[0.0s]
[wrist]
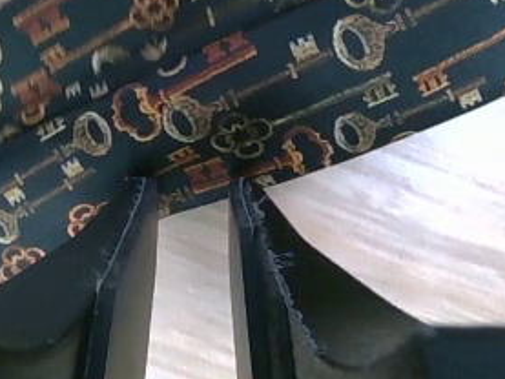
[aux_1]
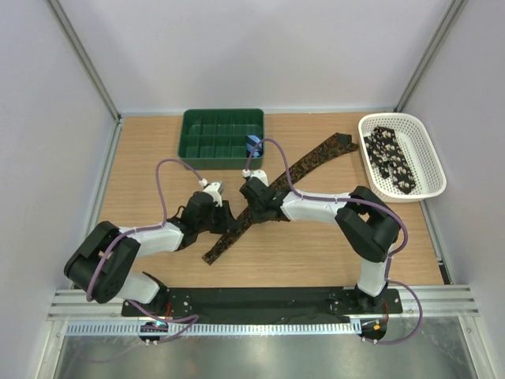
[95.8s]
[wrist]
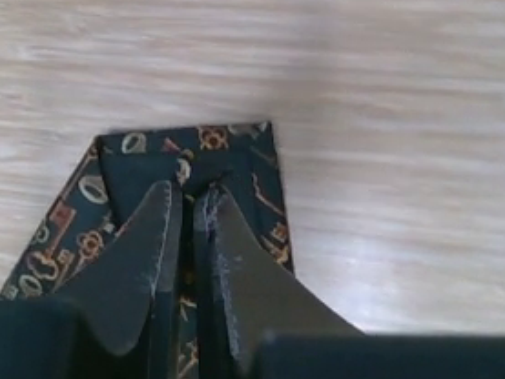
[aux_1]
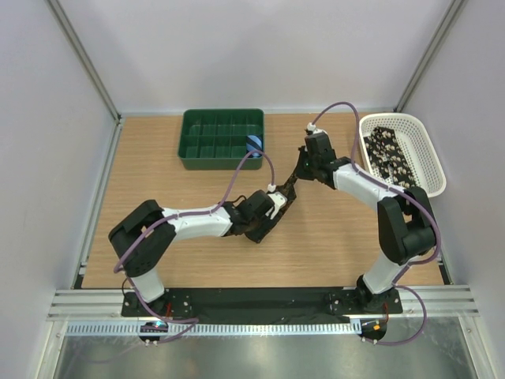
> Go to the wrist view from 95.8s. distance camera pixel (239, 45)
0.218 m, roughly.
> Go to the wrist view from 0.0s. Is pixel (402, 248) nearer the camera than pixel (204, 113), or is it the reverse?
Pixel (204, 113), it seems.
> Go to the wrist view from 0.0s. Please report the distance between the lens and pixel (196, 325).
The depth is 0.169 m.
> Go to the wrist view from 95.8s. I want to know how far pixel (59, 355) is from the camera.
The depth is 0.034 m.
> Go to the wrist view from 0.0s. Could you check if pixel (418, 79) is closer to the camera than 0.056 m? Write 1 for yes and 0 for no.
0
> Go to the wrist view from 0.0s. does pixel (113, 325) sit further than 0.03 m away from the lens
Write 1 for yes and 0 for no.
1
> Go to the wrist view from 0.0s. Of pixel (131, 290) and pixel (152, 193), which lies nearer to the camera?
Pixel (131, 290) is nearer.
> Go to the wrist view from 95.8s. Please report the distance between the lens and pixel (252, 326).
The camera is 0.079 m from pixel (252, 326).
